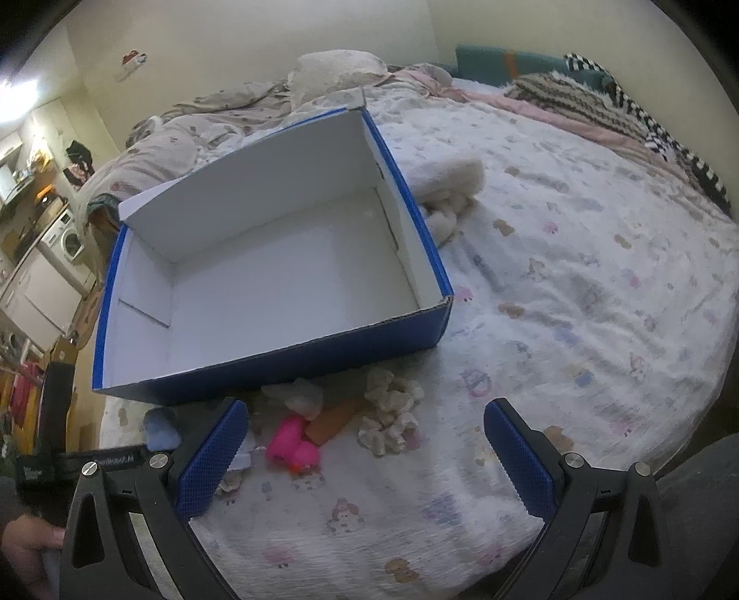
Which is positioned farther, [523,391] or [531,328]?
[531,328]

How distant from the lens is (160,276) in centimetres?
32.6

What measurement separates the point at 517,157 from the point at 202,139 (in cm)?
111.6

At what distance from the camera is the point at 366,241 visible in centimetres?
31.7

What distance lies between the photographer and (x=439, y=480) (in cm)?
18.7

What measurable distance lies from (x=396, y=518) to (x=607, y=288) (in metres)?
0.31

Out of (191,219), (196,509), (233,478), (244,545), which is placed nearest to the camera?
(196,509)

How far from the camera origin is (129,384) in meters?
0.17

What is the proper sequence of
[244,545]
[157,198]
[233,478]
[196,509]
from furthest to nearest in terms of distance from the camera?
[157,198], [233,478], [244,545], [196,509]

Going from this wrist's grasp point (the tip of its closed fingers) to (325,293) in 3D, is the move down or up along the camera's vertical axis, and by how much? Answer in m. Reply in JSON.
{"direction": "up", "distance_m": 0.064}

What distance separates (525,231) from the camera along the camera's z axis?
0.30m

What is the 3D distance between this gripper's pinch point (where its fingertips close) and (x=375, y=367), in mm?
130

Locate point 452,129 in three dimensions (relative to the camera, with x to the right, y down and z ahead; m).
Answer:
(0.211, -0.474, 0.567)

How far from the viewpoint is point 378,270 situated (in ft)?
0.99

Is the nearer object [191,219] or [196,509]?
[196,509]

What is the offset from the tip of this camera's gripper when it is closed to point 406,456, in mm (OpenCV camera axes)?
(30, 72, 76)

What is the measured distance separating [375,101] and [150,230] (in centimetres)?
90.4

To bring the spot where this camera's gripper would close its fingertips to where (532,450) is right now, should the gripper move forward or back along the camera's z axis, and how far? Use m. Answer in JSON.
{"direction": "back", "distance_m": 0.060}

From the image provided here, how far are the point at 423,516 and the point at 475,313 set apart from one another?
19.3 cm

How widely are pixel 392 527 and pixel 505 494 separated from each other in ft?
0.29

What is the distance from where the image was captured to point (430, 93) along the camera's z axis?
80.0cm

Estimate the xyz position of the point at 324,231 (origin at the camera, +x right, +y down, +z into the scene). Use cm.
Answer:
(-5.2, -10.8, 33.2)

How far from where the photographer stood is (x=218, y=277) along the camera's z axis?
33.9cm

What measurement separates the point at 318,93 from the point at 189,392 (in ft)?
3.87

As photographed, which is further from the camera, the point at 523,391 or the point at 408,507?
the point at 523,391

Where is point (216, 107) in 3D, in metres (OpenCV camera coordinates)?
(-0.811, -1.138, 1.041)

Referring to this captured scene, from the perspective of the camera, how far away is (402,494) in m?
0.19
